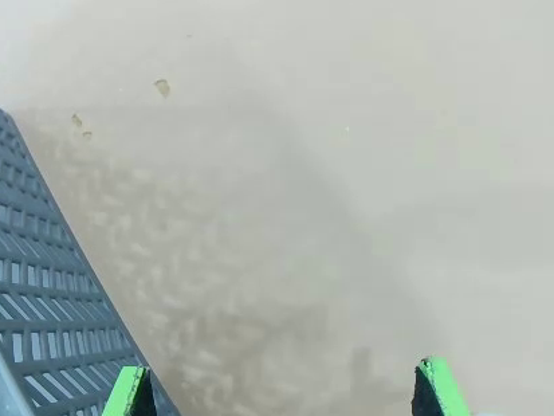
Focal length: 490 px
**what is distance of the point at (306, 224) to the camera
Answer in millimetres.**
258 mm

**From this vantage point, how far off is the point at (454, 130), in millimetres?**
256 mm

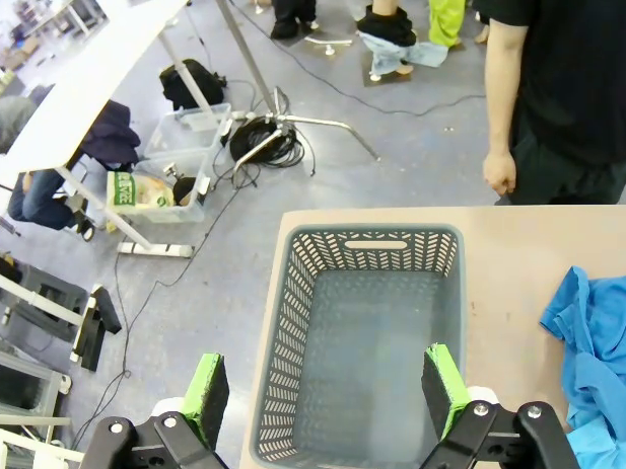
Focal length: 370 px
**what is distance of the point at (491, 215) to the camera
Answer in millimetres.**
551 mm

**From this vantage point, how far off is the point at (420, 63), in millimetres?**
2038 mm

